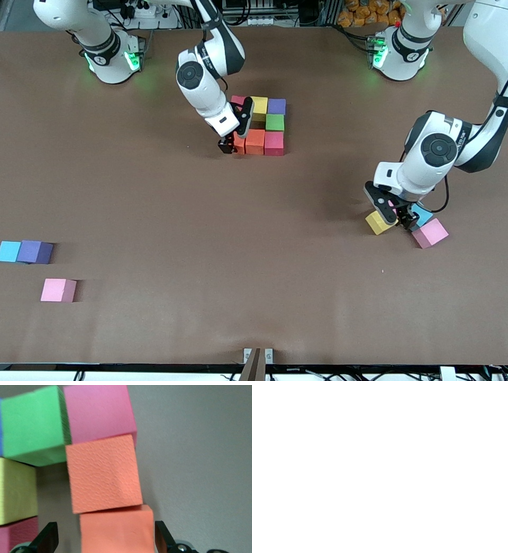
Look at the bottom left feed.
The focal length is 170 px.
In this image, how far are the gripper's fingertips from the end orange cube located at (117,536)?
0.038 m away.
